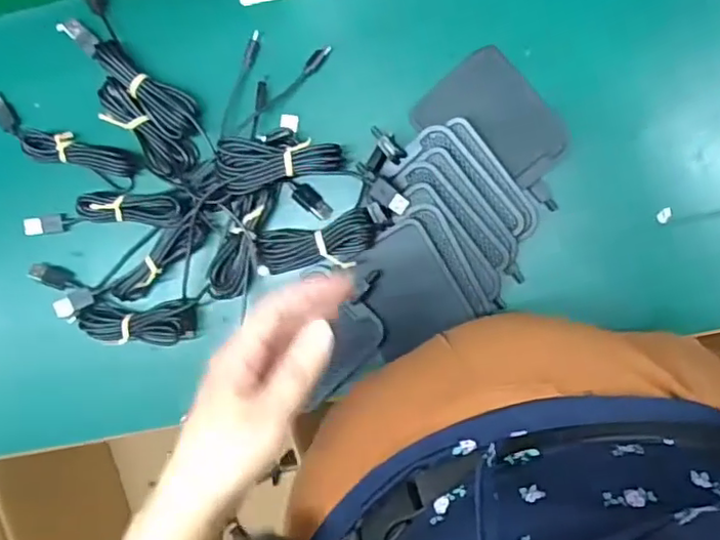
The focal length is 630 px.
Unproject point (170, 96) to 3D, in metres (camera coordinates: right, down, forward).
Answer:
(-0.143, -0.130, 0.477)

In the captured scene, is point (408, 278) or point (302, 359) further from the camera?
point (408, 278)

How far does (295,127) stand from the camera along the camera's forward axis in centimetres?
48.3

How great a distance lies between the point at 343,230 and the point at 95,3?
256mm

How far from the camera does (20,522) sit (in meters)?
0.78

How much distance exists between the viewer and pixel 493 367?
330 mm

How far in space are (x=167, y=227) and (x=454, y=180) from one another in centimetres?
21.9

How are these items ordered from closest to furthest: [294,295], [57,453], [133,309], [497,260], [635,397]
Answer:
[635,397]
[294,295]
[497,260]
[133,309]
[57,453]

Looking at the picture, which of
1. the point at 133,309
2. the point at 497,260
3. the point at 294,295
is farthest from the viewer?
the point at 133,309

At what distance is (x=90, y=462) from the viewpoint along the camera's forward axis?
2.915 ft

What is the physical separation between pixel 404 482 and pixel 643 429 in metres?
0.11

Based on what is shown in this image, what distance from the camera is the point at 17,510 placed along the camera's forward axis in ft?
2.57

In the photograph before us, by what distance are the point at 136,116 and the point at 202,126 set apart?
0.05 meters

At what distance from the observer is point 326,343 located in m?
0.33

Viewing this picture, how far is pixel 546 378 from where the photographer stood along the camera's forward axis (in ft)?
1.04

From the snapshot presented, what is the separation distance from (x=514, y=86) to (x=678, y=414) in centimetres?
26.4

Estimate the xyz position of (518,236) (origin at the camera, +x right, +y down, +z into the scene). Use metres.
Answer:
(0.114, -0.024, 0.451)

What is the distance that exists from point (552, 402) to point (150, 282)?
319mm

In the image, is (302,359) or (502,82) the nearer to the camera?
(302,359)

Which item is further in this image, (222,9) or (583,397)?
(222,9)

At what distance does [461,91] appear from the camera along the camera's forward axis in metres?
0.47

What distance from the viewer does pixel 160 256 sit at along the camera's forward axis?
0.48 metres

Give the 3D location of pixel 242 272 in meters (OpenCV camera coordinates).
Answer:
(-0.088, 0.002, 0.470)
